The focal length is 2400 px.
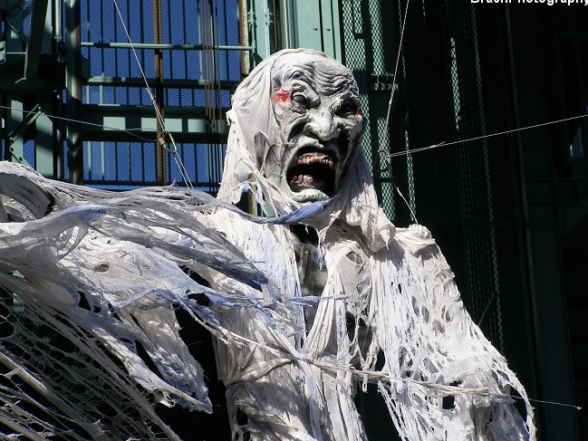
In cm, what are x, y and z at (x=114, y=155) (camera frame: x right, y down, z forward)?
(-107, -39, 1437)

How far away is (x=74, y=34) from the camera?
13.3 m

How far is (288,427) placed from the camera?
337 inches

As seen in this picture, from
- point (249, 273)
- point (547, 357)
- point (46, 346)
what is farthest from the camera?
point (547, 357)

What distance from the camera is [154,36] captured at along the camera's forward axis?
14097 mm

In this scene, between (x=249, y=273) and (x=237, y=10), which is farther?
(x=237, y=10)

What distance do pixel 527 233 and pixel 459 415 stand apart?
4.45 metres

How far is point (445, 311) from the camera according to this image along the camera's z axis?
9.40m

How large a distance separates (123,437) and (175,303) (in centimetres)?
53

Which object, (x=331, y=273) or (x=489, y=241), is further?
(x=489, y=241)

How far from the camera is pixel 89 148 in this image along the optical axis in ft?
47.4

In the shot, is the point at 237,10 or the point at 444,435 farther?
the point at 237,10

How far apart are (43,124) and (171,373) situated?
5510mm

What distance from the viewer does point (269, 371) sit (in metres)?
8.76

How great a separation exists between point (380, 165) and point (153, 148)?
1923 mm

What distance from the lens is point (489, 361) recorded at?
29.9 ft

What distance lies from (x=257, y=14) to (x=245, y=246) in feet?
16.1

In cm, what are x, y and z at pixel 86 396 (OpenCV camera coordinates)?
(-71, 60, 824)

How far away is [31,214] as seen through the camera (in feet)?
27.5

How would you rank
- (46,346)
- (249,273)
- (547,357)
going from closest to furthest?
1. (249,273)
2. (46,346)
3. (547,357)

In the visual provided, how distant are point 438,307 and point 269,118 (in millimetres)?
1004

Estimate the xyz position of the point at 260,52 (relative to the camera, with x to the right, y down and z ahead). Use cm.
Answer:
(-19, -97, 1396)

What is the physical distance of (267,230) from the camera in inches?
369
